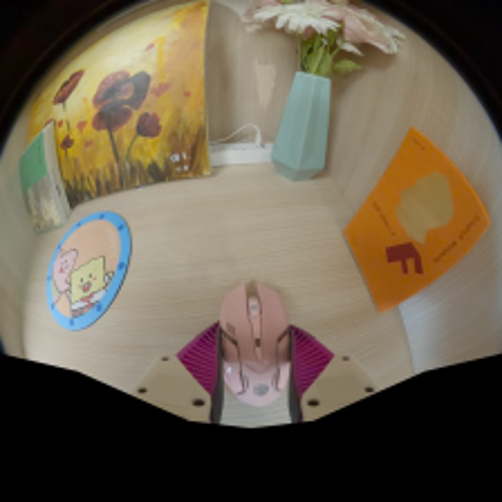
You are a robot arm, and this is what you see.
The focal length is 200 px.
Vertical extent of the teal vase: 18 centimeters
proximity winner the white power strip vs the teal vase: the teal vase
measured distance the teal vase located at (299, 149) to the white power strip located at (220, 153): 15 centimeters
